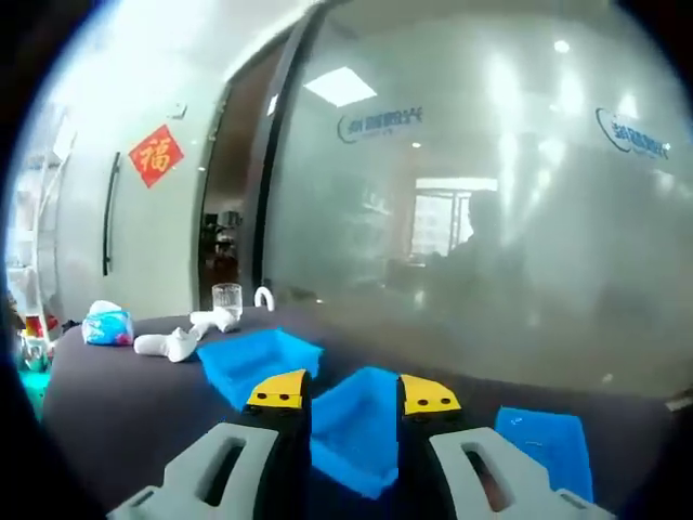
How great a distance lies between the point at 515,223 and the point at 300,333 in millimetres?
511

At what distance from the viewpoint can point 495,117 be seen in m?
0.33

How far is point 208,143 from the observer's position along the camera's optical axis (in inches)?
47.06

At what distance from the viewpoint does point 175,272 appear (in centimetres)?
120.3

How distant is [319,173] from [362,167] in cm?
14.1

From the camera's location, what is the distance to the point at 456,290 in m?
0.41

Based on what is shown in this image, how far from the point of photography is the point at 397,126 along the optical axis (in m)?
0.45

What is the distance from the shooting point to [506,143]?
325 mm

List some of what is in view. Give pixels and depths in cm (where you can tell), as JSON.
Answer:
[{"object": "red paper ornament", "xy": [156, 156]}, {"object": "near-side bin", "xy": [256, 362], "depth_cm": 33.8}, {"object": "frosted glass wall", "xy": [488, 216]}]

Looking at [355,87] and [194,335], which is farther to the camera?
[355,87]

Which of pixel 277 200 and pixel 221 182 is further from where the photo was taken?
pixel 221 182

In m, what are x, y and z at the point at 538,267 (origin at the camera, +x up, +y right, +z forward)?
(0.001, 0.319, 0.316)

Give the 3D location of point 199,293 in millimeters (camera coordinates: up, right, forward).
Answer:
(-180, -1118, 1328)

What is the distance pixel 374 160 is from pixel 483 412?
1.779ft

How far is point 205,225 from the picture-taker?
4.290ft

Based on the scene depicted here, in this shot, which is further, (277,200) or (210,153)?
(210,153)

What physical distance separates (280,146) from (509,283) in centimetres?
78.5

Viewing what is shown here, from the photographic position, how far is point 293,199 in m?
0.66
